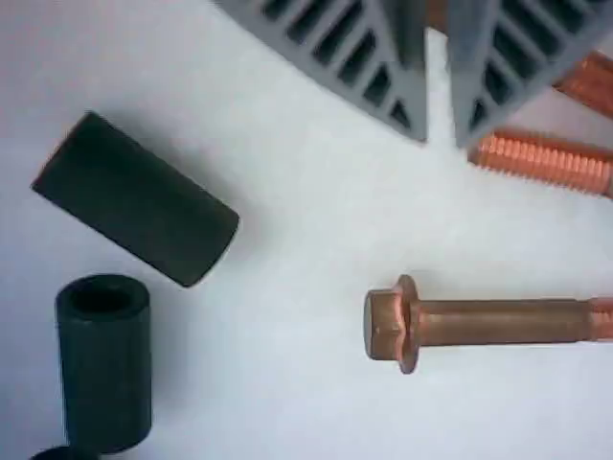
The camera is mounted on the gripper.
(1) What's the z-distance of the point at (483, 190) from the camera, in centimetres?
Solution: 20.1
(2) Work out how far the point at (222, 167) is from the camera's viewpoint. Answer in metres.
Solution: 0.205
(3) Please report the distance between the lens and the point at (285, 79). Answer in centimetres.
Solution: 22.6
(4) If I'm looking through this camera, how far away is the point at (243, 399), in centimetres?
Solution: 16.1
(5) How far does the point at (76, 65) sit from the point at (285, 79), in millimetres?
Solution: 102
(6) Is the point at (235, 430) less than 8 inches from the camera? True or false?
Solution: True
